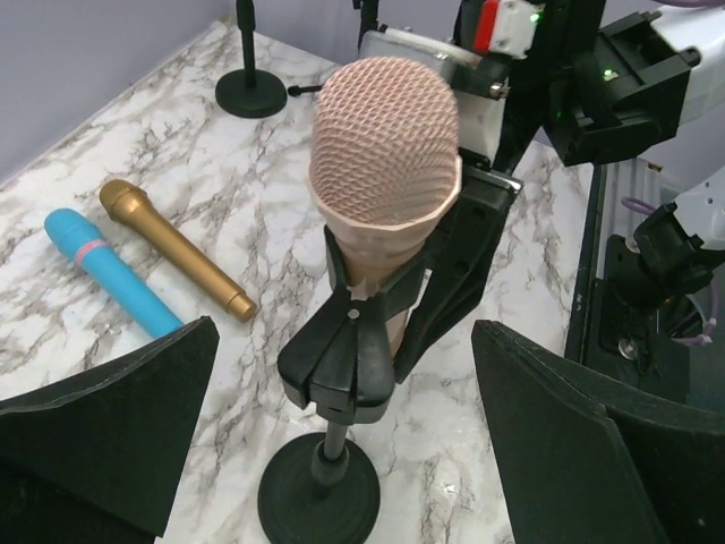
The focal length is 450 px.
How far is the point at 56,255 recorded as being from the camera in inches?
19.55

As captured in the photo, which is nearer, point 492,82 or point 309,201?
point 492,82

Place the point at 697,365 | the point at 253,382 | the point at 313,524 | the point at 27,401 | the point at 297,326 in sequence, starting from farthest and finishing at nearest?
the point at 697,365 → the point at 297,326 → the point at 253,382 → the point at 313,524 → the point at 27,401

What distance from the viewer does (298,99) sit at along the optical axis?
715 millimetres

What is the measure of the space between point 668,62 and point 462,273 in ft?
0.598

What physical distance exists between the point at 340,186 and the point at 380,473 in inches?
14.45

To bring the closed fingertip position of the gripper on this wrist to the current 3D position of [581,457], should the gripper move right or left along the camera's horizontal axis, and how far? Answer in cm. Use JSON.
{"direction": "right", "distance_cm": 4.3}

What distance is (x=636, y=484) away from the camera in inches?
2.38

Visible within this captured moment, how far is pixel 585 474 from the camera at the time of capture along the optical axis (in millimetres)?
74

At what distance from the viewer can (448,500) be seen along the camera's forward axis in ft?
1.378

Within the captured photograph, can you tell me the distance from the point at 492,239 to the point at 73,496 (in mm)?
202

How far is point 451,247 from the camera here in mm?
230

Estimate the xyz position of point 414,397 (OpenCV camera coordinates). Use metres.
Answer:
(0.052, 0.127, 0.471)

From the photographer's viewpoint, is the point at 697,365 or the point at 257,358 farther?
the point at 697,365

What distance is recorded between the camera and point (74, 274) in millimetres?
488

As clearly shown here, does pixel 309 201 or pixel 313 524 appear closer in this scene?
pixel 313 524

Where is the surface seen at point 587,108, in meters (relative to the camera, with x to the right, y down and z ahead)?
(0.135, -0.103, 0.267)

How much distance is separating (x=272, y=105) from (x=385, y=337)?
61.8cm

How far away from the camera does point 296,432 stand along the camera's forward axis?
0.433 meters

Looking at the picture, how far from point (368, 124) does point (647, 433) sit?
9.1 centimetres

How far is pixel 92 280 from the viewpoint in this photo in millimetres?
487

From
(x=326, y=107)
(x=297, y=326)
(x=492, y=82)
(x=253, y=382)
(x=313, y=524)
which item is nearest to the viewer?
(x=326, y=107)

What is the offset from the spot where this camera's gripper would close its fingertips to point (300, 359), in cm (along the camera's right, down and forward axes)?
(-1.5, 0.8, -0.3)

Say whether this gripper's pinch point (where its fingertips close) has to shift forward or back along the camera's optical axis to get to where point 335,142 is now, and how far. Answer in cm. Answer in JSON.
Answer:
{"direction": "back", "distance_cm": 2.9}

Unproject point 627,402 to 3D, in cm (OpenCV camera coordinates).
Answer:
(4.6, 2.2, 7.7)

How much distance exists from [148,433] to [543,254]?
59.2cm

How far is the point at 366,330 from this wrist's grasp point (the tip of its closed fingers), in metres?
0.007
